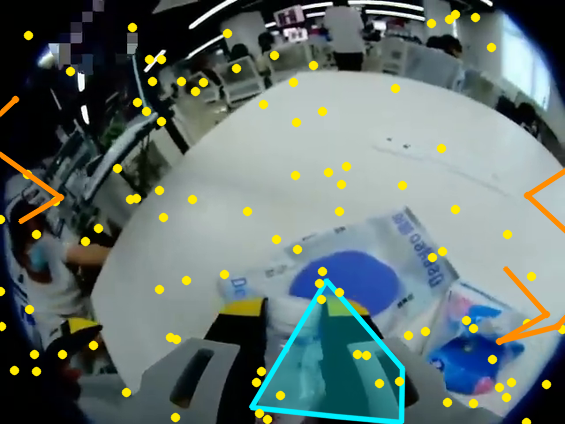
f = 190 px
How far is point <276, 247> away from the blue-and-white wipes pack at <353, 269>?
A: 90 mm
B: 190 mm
A: 90 mm
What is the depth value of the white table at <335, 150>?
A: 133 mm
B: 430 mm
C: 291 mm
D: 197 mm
C: 291 mm
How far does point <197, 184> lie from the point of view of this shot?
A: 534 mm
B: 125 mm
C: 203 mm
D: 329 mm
D: 329 mm
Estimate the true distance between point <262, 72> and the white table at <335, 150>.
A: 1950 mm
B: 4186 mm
A: 1950 mm
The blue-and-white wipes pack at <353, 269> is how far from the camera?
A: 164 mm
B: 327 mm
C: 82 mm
A: 164 mm
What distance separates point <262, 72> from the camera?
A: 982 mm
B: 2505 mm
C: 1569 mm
C: 1569 mm
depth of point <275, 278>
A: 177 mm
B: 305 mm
A: 177 mm
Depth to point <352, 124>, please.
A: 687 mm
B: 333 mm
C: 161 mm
B: 333 mm
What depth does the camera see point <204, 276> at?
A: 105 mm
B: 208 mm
B: 208 mm
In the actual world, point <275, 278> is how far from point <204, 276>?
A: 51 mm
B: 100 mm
B: 100 mm
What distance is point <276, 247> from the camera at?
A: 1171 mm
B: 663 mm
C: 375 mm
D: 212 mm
D: 212 mm
